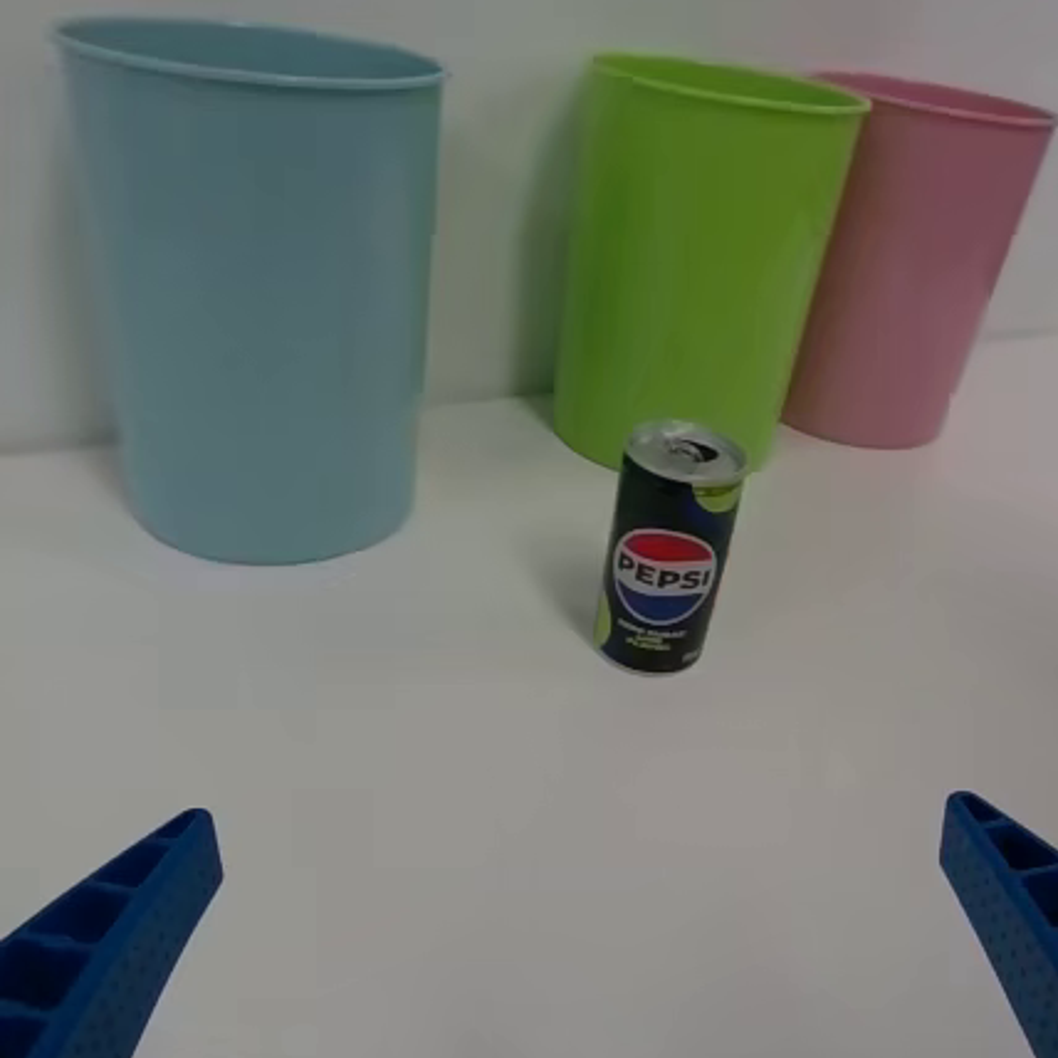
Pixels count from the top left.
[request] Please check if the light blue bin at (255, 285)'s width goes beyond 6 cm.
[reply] yes
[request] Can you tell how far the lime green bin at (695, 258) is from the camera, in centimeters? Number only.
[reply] 53
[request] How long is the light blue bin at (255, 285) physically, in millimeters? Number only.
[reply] 268
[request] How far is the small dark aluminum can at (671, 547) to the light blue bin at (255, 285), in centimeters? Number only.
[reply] 21
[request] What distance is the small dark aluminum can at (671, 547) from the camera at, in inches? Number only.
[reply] 16
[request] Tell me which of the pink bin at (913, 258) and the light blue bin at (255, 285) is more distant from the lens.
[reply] pink bin
